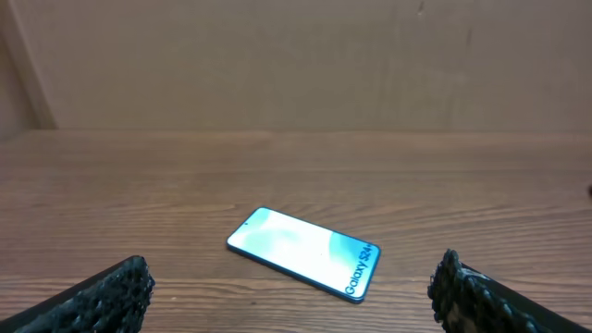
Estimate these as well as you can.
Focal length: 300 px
To be level with the phone, the gripper must still advance 167 mm.
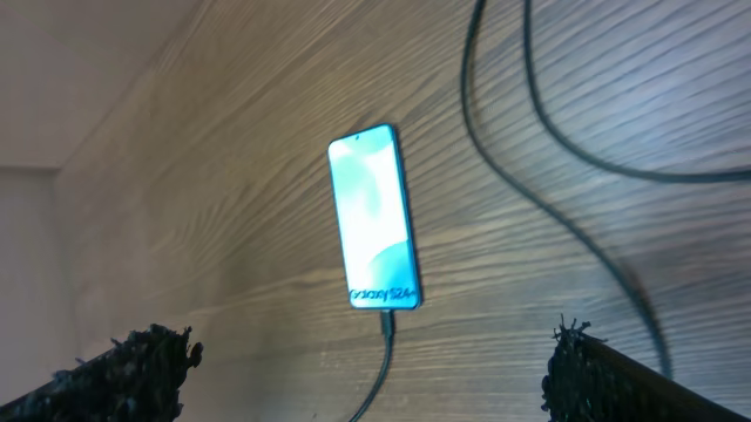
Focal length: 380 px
To be level with the phone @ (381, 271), the gripper must still advance 209 mm.
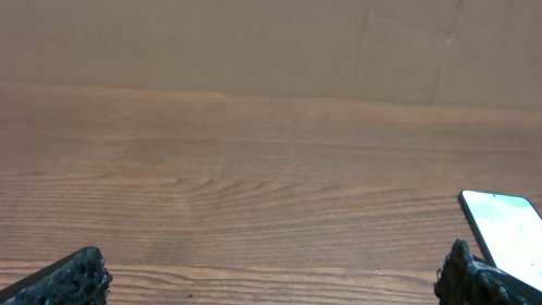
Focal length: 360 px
To be level with the phone, the gripper must still advance 179 mm.
